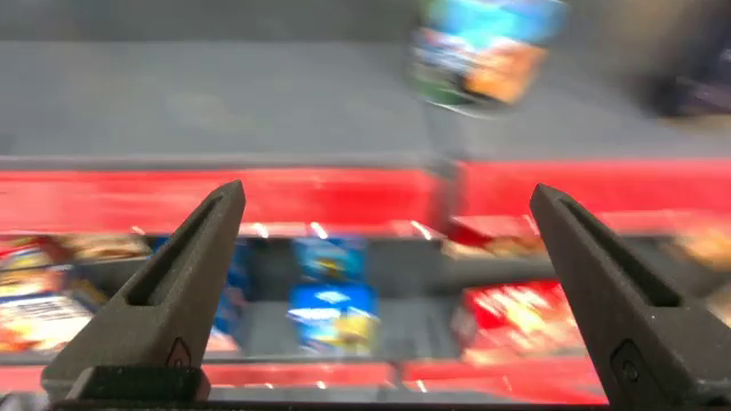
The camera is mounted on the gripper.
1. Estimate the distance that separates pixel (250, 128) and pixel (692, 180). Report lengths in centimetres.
About 26.8 cm
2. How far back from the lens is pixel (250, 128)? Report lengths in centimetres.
About 23.6 cm
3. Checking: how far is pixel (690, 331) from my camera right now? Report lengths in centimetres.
About 7.0 cm
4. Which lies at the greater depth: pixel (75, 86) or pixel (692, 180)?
Pixel (75, 86)
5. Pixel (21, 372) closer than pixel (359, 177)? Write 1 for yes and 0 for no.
0
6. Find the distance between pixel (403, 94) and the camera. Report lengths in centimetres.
About 25.6 cm
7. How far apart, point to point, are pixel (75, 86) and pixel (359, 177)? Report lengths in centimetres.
About 21.9 cm
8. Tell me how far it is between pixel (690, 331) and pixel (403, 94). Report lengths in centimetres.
About 21.4 cm
